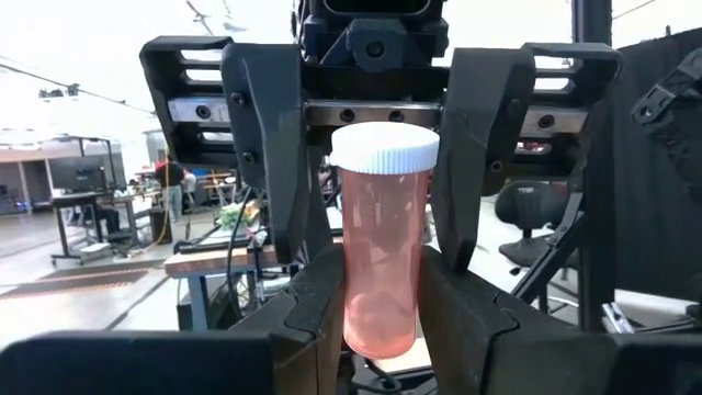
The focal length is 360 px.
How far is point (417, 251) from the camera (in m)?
0.095
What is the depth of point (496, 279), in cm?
287.8
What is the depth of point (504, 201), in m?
2.186
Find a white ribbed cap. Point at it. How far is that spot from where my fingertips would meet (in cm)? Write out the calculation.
Where the fingertips would meet: at (386, 262), depth ~ 11.0 cm
White ribbed cap: at (376, 147), depth ~ 8.2 cm
Ahead = object depth - fingertip depth = 8.2 - 11.0 = -2.8 cm
Right of the fingertips ~ -0.5 cm
Down from the fingertips ~ -3.1 cm
Straight-line distance = sqrt(ahead**2 + right**2 + down**2) = sqrt((-2.8)**2 + (-0.5)**2 + (-3.1)**2) = 4.2 cm
